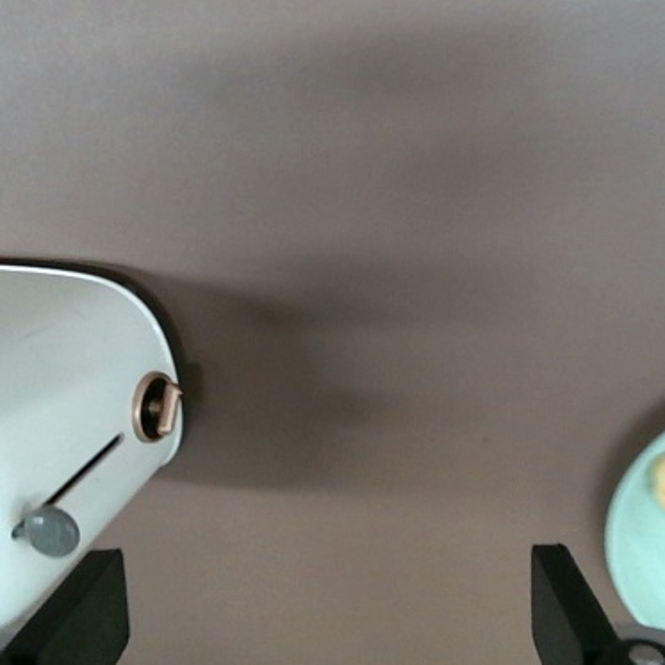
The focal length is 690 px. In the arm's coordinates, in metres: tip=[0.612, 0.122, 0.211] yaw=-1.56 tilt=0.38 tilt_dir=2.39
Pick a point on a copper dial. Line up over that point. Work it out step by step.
Copper dial: at (157, 405)
Going straight down, the gripper lands at: (472, 248)
Error right in the image: about -0.163 m
Error up in the image: about -0.085 m
Image right, in the arm's axes = (cos(yaw), sin(yaw)) = (cos(-1.56), sin(-1.56)) = (0.011, -1.000)
Image up, in the arm's axes = (-sin(yaw), cos(yaw)) = (1.000, 0.011)
Move = error right * image right + error up * image up = -0.163 * (0.011, -1.000) + (-0.085) * (1.000, 0.011) = (-0.087, 0.162) m
New position = tip + move = (0.612, 0.122) + (-0.087, 0.162) = (0.525, 0.284) m
Distance to move = sqrt((-0.087)^2 + 0.162^2) = 0.184 m
Already lined up (within 0.02 m)? 0.184 >= 0.02, so no
